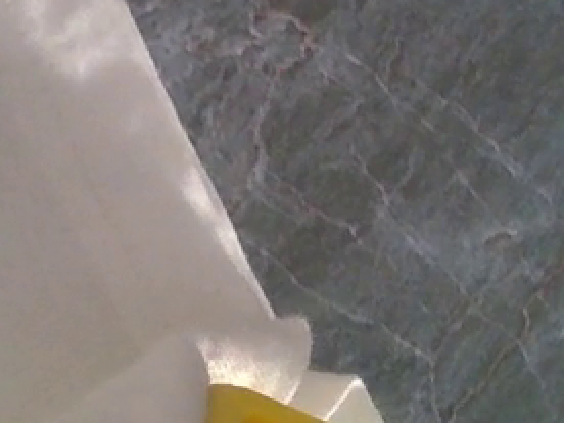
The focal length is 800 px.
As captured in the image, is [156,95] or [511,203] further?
[511,203]

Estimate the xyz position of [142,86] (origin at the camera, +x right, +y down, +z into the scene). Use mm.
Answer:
(-20, -18, 112)

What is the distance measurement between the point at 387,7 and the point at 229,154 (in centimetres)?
3.4

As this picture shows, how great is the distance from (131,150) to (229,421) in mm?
45

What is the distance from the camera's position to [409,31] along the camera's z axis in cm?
12.7

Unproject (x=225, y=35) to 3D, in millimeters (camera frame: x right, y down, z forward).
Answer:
(-8, -26, 115)

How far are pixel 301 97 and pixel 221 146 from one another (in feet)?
0.048

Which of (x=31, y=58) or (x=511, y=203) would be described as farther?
(x=511, y=203)

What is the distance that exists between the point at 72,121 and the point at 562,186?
86 mm

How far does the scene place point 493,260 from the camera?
0.465 ft

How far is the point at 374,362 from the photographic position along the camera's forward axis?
136 mm

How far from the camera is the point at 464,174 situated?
0.136 meters

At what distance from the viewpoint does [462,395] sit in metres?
0.144

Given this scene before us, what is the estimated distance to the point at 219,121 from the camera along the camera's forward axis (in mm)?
117

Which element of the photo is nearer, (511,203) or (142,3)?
(142,3)

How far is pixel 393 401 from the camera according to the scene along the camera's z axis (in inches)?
5.47

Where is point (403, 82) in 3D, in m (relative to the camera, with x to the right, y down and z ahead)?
(0.019, -0.021, 0.128)

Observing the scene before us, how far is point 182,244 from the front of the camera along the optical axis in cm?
11.8

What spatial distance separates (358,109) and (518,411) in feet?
0.209

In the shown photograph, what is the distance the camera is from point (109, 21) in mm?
108

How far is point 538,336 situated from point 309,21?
2.79 inches
